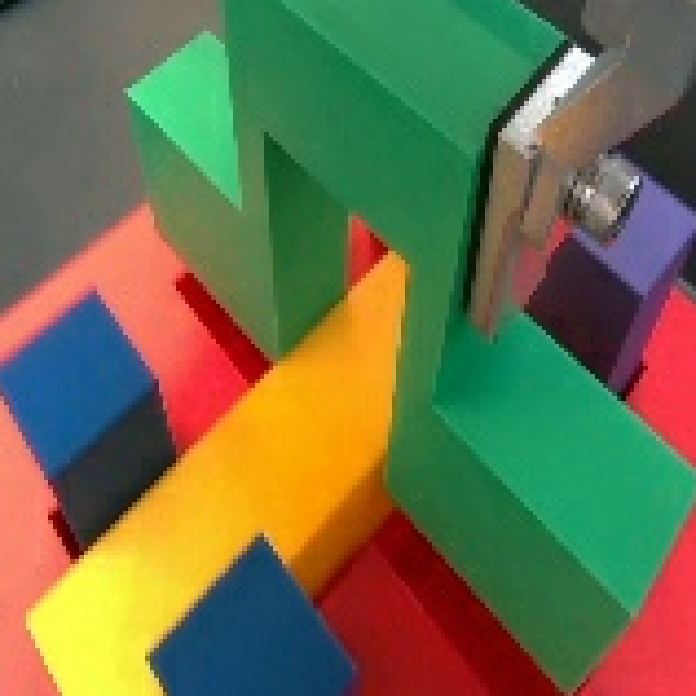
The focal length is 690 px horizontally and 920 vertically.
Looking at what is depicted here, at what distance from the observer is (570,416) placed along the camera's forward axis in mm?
150

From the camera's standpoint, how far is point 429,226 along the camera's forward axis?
121 mm

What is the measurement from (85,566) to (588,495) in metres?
0.119

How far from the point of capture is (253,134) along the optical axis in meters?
0.151

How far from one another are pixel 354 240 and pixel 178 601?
0.414 ft

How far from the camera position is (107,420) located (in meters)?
0.161

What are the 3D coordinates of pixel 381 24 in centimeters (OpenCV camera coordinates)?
(0.6, -4.3, 12.0)

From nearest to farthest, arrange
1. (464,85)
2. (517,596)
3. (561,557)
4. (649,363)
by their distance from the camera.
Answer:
(464,85), (561,557), (517,596), (649,363)

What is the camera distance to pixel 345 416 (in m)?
0.192

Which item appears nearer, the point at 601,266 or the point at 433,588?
the point at 601,266

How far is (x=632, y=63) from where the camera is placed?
0.091 meters

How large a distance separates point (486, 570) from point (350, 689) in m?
0.045

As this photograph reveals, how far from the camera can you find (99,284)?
0.247 m

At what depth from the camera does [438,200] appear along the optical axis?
116 mm

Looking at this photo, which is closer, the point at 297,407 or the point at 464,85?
the point at 464,85

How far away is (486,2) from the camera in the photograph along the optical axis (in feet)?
0.401

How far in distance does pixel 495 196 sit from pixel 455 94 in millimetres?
14

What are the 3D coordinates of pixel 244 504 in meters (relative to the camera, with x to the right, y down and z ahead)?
(-0.027, 0.030, 0.179)

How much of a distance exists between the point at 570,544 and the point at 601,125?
0.215 feet

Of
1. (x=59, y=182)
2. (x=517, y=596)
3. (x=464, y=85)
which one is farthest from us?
(x=59, y=182)

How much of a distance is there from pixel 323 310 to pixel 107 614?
8.5 centimetres

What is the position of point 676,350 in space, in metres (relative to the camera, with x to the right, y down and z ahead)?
(0.112, 0.000, 0.236)

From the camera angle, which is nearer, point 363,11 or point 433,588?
point 363,11
